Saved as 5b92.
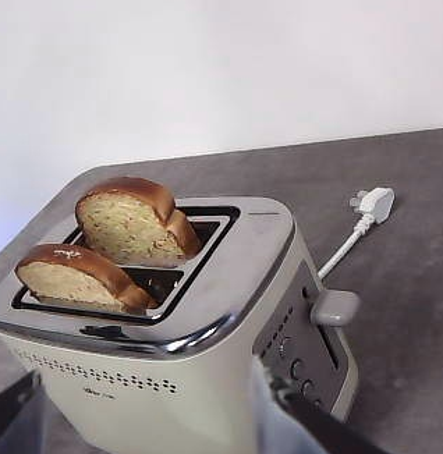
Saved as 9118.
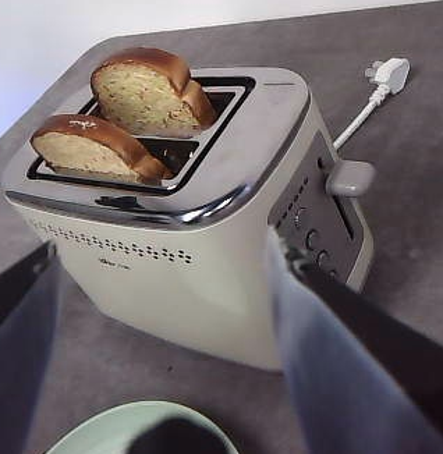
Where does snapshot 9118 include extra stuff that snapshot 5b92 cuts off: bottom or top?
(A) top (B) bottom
(B) bottom
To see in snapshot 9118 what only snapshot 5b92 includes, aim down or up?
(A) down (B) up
(B) up
